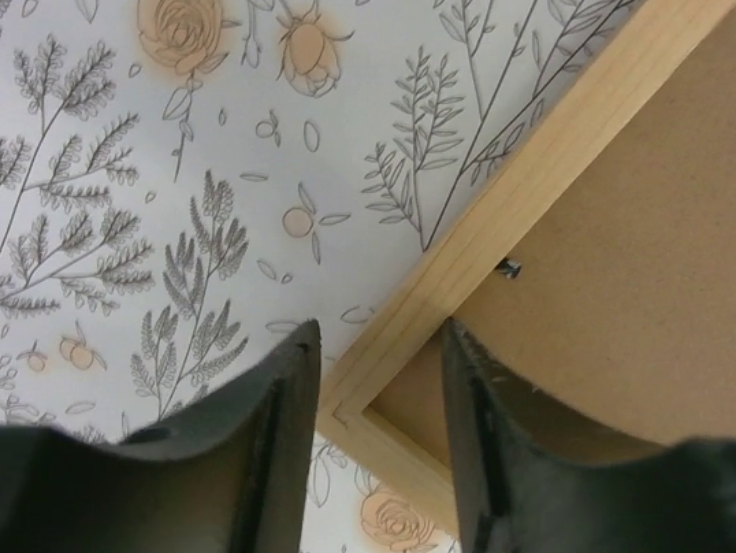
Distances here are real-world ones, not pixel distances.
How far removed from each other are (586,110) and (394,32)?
53 mm

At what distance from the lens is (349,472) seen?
186mm

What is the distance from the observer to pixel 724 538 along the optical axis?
33 mm

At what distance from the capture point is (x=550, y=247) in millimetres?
143

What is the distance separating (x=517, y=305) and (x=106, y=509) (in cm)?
12.4

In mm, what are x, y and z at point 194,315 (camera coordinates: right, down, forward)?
(-57, 13, 179)

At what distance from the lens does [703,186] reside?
131 mm

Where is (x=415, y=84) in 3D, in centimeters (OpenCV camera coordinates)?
(1.3, -5.1, 14.1)

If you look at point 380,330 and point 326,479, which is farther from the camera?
point 326,479

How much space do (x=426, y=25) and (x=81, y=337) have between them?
0.15 meters

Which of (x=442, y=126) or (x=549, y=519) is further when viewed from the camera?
(x=442, y=126)

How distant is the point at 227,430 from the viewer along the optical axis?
7.5 cm

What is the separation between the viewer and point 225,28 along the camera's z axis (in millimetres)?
148

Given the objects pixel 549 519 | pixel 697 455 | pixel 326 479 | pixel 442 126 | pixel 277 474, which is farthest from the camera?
pixel 326 479

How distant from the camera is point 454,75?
0.14 meters

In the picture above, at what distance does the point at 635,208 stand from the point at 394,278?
0.224 ft

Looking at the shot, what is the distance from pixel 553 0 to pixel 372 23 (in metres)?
0.05

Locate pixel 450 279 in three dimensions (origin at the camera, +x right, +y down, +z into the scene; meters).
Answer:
(0.022, 0.001, 0.142)

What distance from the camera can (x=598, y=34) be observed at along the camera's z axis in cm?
12.8

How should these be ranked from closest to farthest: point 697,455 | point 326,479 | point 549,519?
point 697,455
point 549,519
point 326,479

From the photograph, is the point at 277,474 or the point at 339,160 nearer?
the point at 277,474

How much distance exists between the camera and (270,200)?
16.1 centimetres
